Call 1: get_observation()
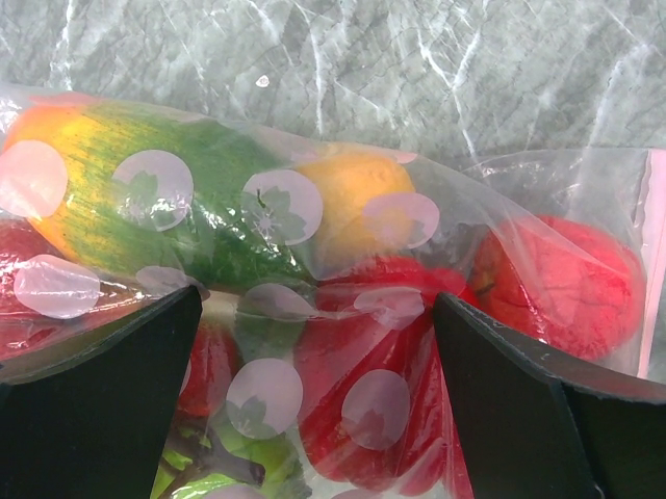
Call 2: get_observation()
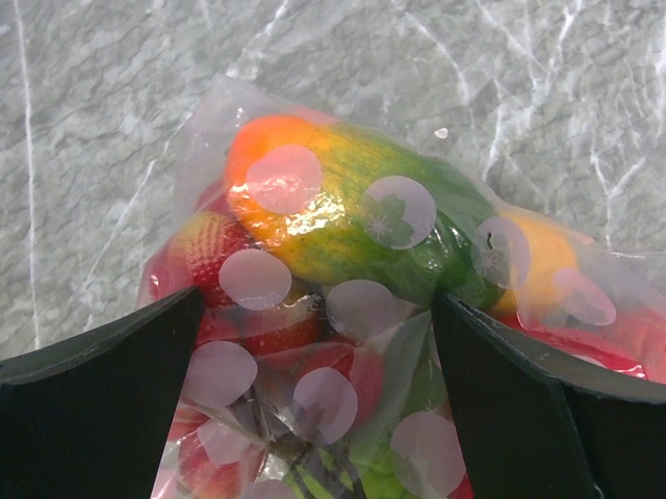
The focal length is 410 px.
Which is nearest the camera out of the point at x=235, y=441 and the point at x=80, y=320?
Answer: point at x=235, y=441
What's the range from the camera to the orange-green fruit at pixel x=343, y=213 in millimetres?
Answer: 148
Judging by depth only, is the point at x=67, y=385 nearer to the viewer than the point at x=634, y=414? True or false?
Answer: False.
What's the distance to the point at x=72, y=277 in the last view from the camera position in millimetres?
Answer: 258
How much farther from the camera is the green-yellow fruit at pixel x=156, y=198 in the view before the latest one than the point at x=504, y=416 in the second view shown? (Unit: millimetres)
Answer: 46
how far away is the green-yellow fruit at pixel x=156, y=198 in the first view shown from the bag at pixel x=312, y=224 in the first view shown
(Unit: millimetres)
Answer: 53
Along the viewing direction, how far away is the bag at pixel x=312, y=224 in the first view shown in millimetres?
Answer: 143
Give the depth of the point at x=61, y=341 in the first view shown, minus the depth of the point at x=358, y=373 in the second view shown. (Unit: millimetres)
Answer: -55
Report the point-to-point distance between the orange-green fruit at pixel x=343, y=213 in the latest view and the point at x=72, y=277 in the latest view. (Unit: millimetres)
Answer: 205
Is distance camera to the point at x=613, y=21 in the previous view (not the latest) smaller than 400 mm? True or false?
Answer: True.
